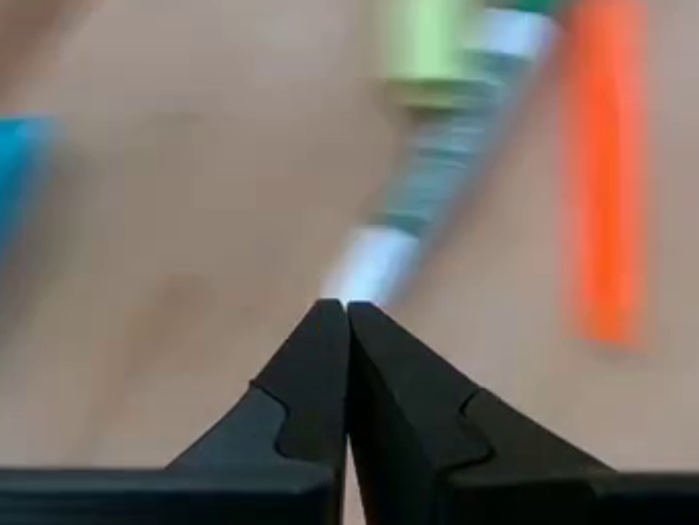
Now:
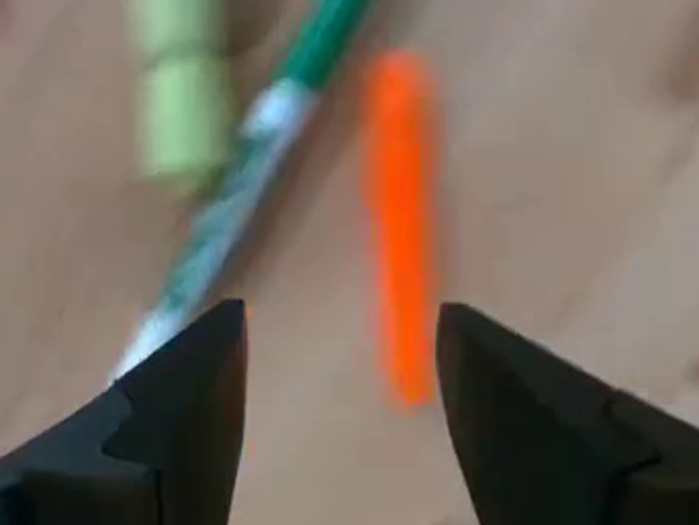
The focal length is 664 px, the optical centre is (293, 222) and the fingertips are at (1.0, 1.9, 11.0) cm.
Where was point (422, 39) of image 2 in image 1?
out of view
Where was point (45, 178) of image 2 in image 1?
[277, 82]
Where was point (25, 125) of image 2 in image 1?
[262, 26]
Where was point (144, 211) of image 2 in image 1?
[368, 124]
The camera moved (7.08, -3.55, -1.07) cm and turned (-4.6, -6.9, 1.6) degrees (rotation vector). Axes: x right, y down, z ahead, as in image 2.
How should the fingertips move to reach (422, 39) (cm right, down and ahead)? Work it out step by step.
In image 1: out of view, so can't triangulate
Depth ≈ 16.6 cm
Right of the camera = (x − centre x) × depth ÷ focal length = (422 − 293) × 16.6 ÷ 664 = 3.2 cm
Down from the camera = (y − centre y) × depth ÷ focal length = (39 − 222) × 16.6 ÷ 664 = -4.6 cm
Offset = (right, down, depth) − fingertips = (3.2, -4.6, 16.6) − (1.0, 1.9, 11.0) = (2.2, -6.5, 5.6) cm
Between the fingers? no
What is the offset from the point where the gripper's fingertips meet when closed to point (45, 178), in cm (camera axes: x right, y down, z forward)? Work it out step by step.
In image 1: (277, 82)
Lens distortion: small
Without the rotation = (277, 82) rotated by (4.6, 6.9, -1.6) degrees = (353, 24)
Parallax in x = 353 − 45 = 308 px
Pixels from centre = 353 − 293 = 60 px
Depth = (focal length × move right − pixels from centre × move ahead) ÷ parallax = (664 × 7.08 − 60 × (-1.07)) ÷ 308 = (4701.12 − (-64.2)) ÷ 308 = 4765.32 ÷ 308 = 15.5 cm
Right of the camera = (x − centre x) × depth ÷ focal length = (45 − 293) × 15.5 ÷ 664 = -5.8 cm
Down from the camera = (y − centre y) × depth ÷ focal length = (178 − 222) × 15.5 ÷ 664 = -1.0 cm
Offset = (right, down, depth) − fingertips = (-5.8, -1.0, 15.5) − (1.0, 1.9, 11.0) = (-6.8, -2.9, 4.5) cm
Between the fingers? no
